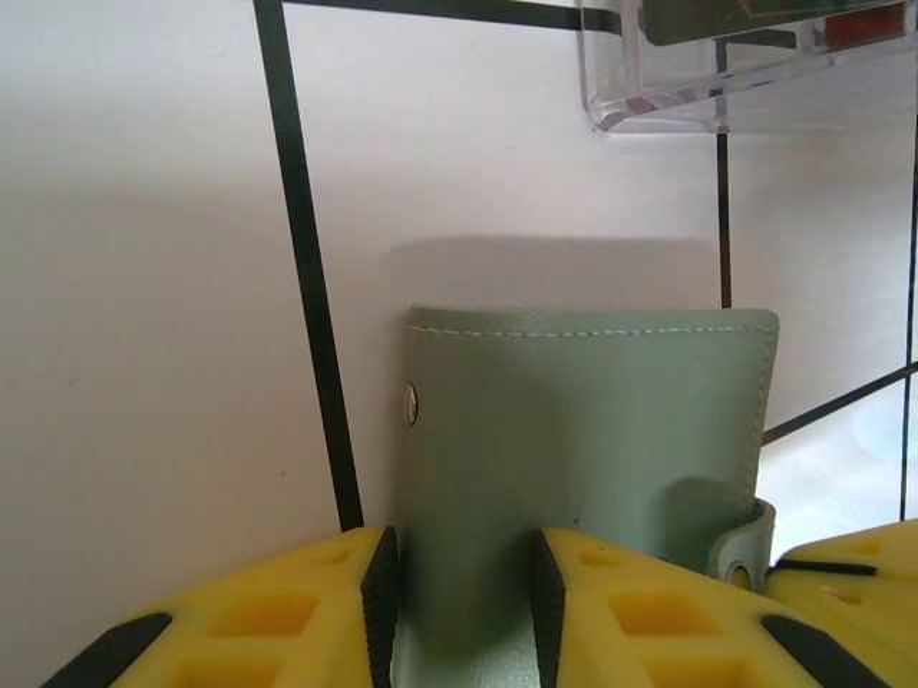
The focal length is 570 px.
Q: Which way is the box at (746, 65) from the fingertips, left or right, and how far? Roughly is fine.
A: right by 5 cm
Q: gap between jaw tips and the holder at (588, 446)? Roughly is fine.
A: about 3 cm
Q: How much more forward travel do the fingers need to be level with the box at (746, 65)? Roughly is fine.
A: about 4 cm
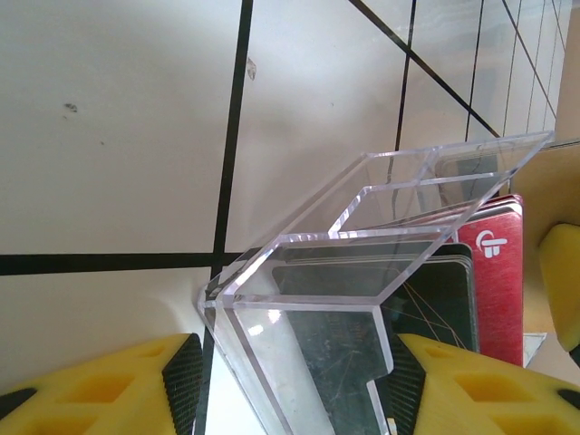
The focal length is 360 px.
Q: Which way is the red card at (497, 273) from the fingertips, left or right, and how far? Roughly is fine.
A: right by 6 cm
Q: gap between jaw tips and the box at (362, 245)? Roughly is fine.
A: about 3 cm
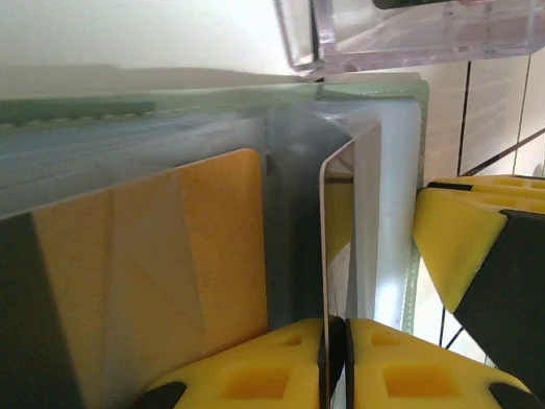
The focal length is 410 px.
Q: Which way is the tan card at (156, 268) from the fingertips, left or right, and how far? Roughly is fine.
A: left by 3 cm
